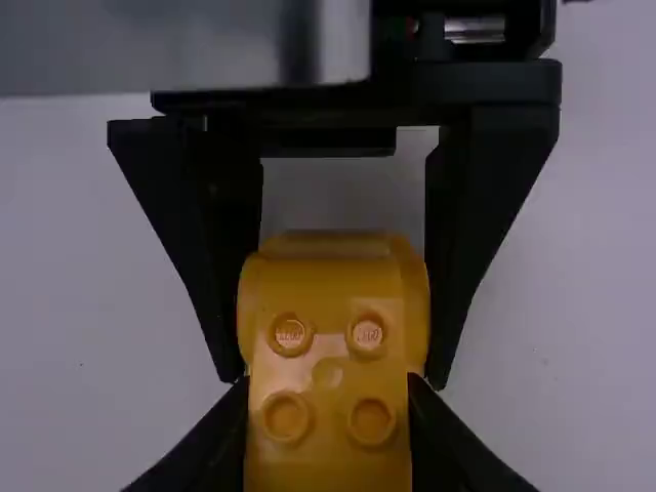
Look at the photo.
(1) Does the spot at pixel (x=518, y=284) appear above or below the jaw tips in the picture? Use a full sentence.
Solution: In the picture, the spot at pixel (x=518, y=284) is above the jaw tips.
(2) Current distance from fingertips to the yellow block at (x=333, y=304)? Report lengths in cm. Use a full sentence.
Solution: The yellow block at (x=333, y=304) sits 2.5 cm from the gripper's fingertips.
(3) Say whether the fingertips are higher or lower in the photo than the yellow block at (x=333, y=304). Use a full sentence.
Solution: The fingertips are lower in the photo.
